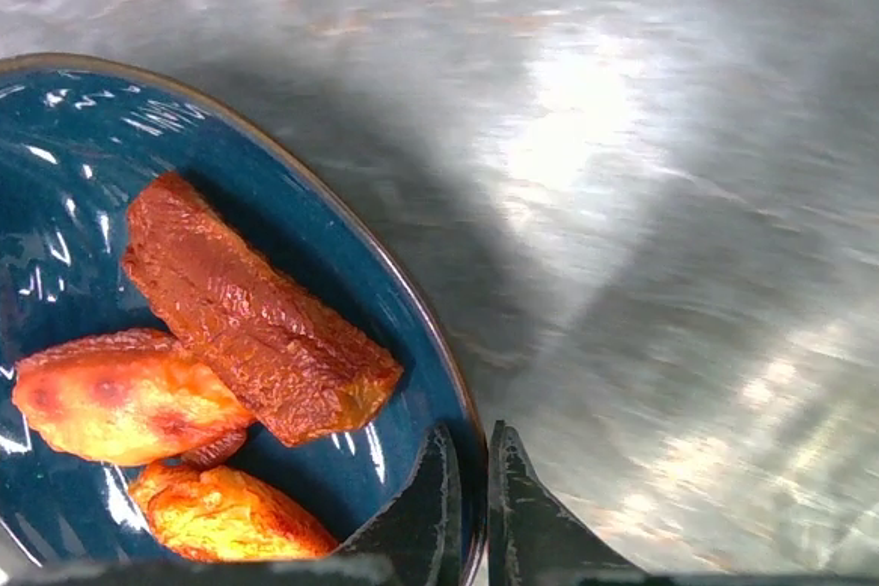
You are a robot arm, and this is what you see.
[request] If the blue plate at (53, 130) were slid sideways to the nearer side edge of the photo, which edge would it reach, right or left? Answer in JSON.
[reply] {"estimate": "left"}
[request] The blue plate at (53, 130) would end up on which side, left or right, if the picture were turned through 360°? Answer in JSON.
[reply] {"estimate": "left"}
